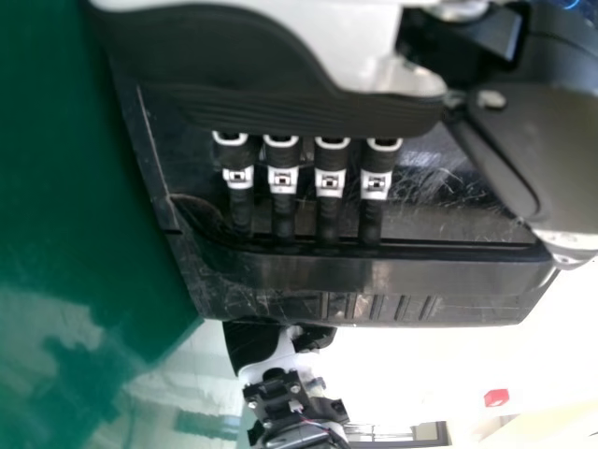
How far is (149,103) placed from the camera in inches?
5.43

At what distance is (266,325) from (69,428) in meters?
0.17

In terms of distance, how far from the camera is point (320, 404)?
0.723ft

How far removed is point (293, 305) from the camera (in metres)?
0.23

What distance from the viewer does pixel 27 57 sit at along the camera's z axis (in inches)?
3.68

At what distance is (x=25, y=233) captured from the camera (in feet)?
0.33

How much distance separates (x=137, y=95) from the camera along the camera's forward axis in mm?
136

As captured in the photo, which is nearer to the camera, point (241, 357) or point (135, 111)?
point (135, 111)

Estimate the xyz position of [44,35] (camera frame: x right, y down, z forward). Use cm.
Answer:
(-9.4, -6.5, 9.9)

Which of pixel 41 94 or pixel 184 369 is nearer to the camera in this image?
pixel 41 94

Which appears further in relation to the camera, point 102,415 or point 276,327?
point 276,327

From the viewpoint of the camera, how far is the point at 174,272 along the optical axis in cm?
23.2

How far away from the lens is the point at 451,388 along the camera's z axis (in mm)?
1014

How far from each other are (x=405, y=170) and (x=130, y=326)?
158mm

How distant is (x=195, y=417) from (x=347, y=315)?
160 mm

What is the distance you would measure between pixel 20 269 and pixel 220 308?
0.15 meters

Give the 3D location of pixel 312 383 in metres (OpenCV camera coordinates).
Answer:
(0.004, 0.118, 0.244)

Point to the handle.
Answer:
(374, 272)
